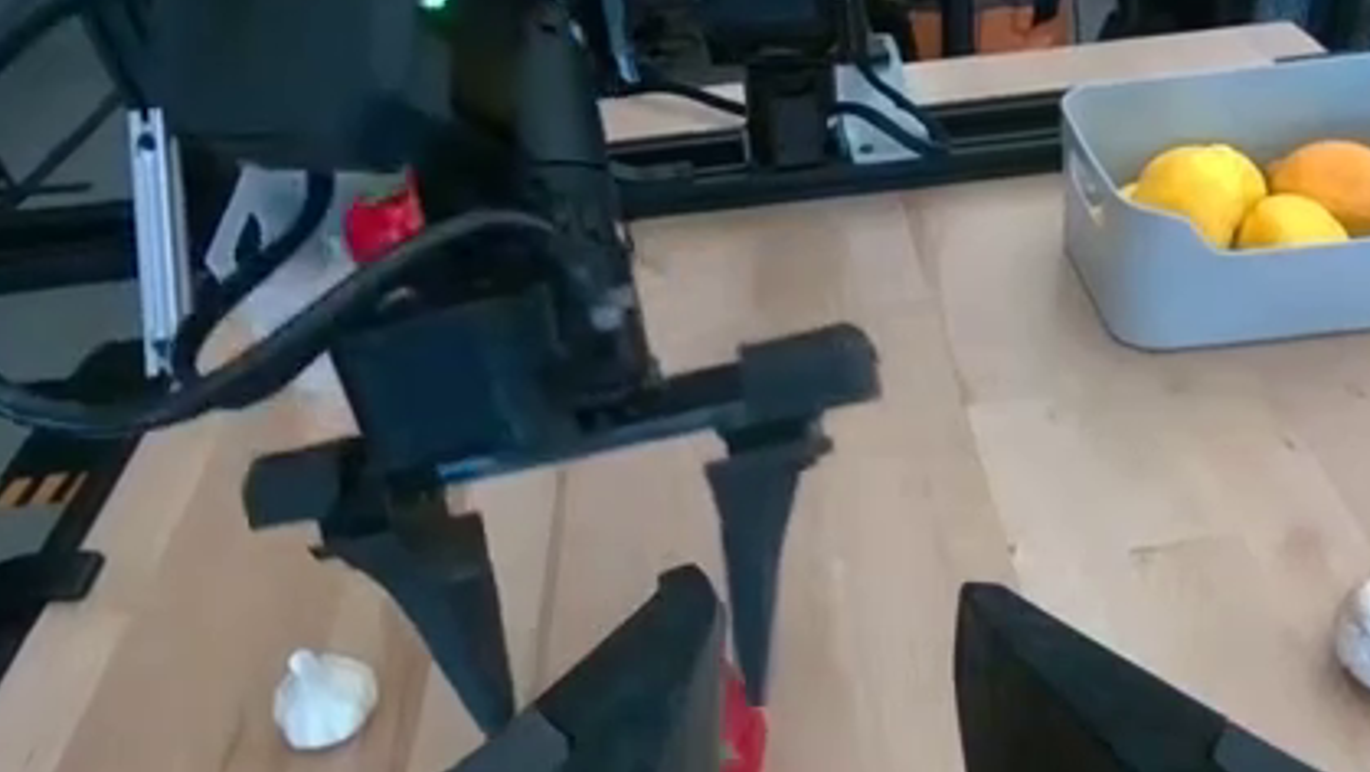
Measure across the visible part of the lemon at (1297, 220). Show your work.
Actual span ≈ 4.2 cm
Opposite edges: (1244, 220), (1335, 220)
Apparent span = 1335 − 1244 = 91 px
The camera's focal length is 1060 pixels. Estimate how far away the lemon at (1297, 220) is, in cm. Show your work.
Depth = focal length × actual span ÷ apparent span = 1060 × 4.2 ÷ 91 = 48.9 cm
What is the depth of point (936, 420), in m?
0.498
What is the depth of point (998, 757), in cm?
9.3
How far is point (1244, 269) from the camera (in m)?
0.477
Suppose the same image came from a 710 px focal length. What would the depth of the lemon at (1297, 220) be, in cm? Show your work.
Depth = focal length × actual span ÷ apparent span = 710 × 4.2 ÷ 91 = 32.8 cm
